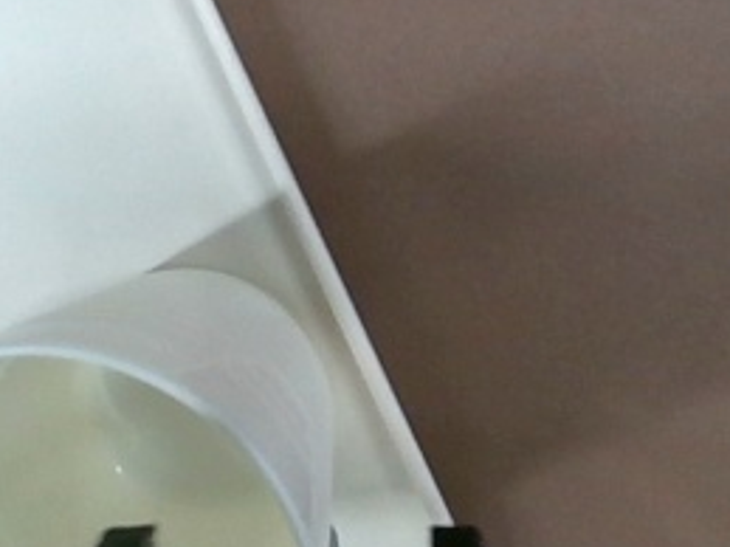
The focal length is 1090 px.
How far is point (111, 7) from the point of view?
210 mm

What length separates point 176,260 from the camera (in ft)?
0.728

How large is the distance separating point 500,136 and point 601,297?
0.038 meters

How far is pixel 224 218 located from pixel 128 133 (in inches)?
1.00

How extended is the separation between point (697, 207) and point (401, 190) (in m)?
0.058

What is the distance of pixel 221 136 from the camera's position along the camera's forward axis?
21.4 centimetres

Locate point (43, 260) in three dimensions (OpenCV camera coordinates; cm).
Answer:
(-6.6, -0.3, 22.4)

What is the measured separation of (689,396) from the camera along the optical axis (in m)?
0.223

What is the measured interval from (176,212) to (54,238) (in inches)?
1.03

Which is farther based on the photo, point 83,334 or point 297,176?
point 297,176

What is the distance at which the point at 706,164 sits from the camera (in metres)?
0.211

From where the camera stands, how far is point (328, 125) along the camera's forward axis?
21.7 centimetres

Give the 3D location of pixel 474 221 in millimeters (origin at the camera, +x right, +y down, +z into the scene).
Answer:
(22, -11, 219)

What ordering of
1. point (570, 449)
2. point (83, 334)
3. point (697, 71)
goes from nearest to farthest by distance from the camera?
point (83, 334) < point (697, 71) < point (570, 449)

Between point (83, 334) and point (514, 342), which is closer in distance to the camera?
point (83, 334)

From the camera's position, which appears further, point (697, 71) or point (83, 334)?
point (697, 71)

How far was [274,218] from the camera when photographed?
0.714 ft

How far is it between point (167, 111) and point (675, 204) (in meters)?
0.101

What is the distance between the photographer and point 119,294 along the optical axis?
0.667 feet

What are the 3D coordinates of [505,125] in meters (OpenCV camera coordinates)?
(0.028, -0.029, 0.213)

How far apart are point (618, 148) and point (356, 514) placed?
9.2 cm

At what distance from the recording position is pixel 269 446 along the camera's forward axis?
0.150 m

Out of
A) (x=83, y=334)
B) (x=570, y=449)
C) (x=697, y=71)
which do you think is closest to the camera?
(x=83, y=334)
